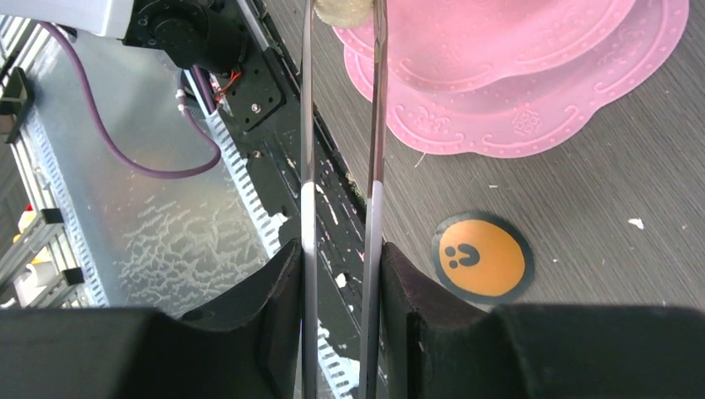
point 495,345 camera distance:
40 millimetres
point 256,112 depth (from camera):
416 millimetres
range to point 160,227:
513 millimetres
